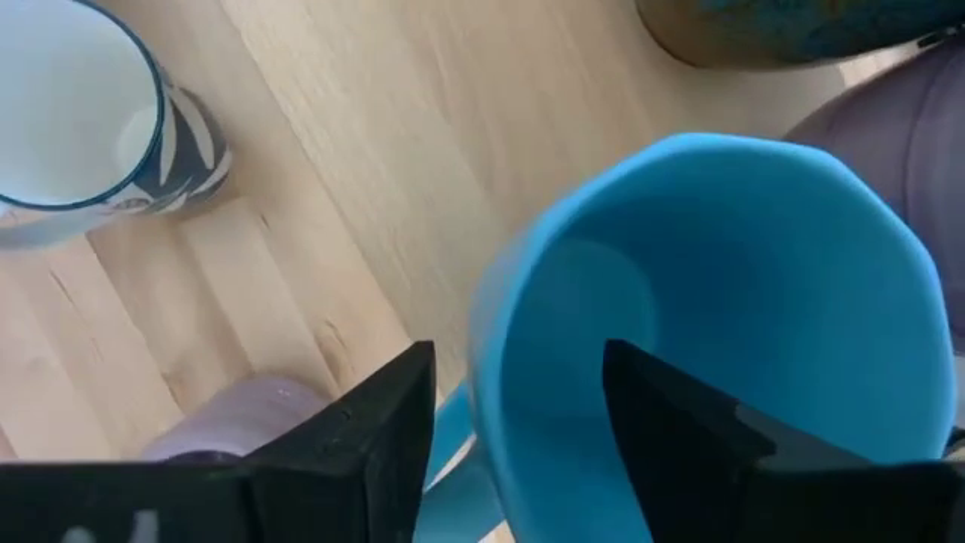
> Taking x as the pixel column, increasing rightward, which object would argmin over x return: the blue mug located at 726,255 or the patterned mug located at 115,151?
The patterned mug.
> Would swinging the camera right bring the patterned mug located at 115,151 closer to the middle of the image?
No.
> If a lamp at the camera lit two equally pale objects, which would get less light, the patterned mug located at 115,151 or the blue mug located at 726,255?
The patterned mug.
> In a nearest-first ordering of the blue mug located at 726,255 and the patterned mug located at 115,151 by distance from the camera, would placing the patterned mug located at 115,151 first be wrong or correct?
Wrong.
